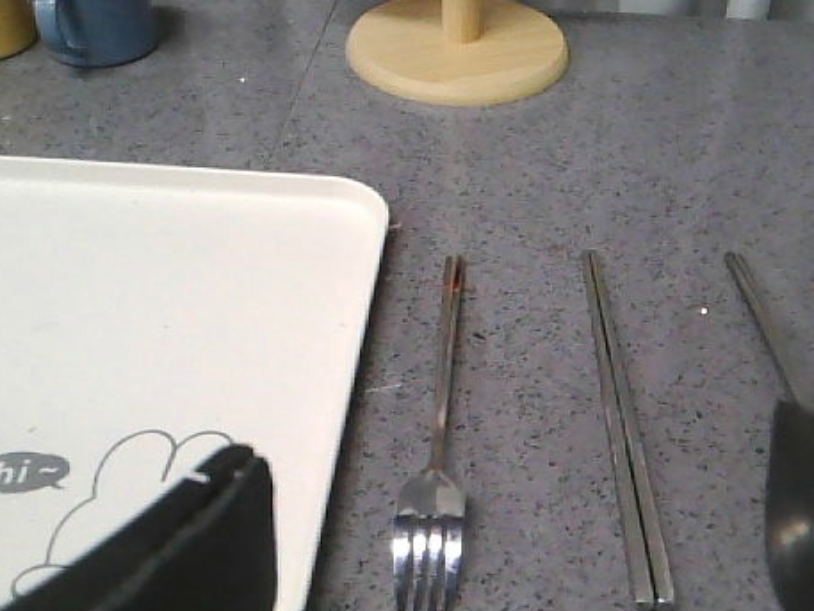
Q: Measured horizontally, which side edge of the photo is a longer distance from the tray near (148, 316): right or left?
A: Right
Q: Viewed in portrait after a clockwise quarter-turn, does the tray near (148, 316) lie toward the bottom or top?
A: Top
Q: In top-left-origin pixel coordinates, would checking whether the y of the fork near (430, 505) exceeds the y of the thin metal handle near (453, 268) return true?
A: Yes
